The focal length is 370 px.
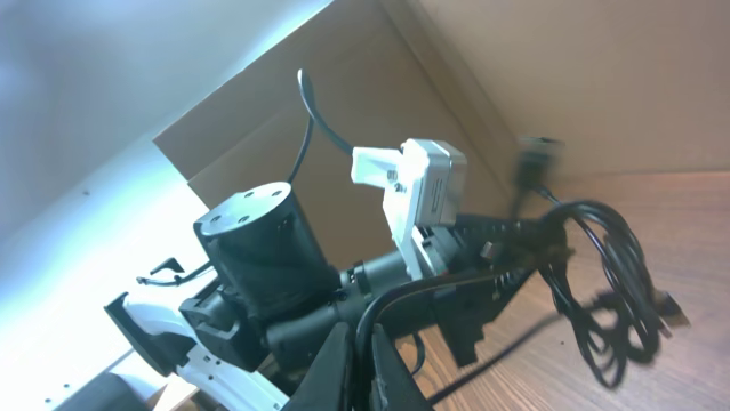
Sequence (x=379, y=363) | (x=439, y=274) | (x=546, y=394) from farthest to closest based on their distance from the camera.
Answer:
(x=546, y=394), (x=439, y=274), (x=379, y=363)

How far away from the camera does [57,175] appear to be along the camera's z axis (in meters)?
2.01

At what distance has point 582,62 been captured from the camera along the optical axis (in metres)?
0.72

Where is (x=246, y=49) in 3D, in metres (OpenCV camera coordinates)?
(-0.669, -0.878, 2.068)

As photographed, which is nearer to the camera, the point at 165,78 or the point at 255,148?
the point at 255,148

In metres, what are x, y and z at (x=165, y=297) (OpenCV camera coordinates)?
(-0.192, 0.088, 0.351)

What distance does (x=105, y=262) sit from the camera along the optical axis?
2098 millimetres

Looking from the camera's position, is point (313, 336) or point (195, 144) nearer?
point (313, 336)

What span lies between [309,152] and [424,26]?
458mm

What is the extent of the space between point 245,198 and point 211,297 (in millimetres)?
95

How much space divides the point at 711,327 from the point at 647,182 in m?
0.40

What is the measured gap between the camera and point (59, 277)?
207.2cm

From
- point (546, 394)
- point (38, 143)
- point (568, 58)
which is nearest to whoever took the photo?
point (546, 394)

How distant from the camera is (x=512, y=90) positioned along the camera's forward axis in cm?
92.4

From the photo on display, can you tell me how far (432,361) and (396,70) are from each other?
71.8 cm

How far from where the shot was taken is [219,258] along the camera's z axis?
21.6 centimetres

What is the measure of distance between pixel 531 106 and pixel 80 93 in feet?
7.42

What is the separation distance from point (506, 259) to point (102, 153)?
2393mm

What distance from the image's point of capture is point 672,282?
0.52 meters

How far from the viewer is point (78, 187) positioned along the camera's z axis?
203.4 cm

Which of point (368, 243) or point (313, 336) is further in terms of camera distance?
point (368, 243)

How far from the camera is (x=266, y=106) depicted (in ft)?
3.14

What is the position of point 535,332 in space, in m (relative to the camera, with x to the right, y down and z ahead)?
(0.279, 0.209, 0.607)
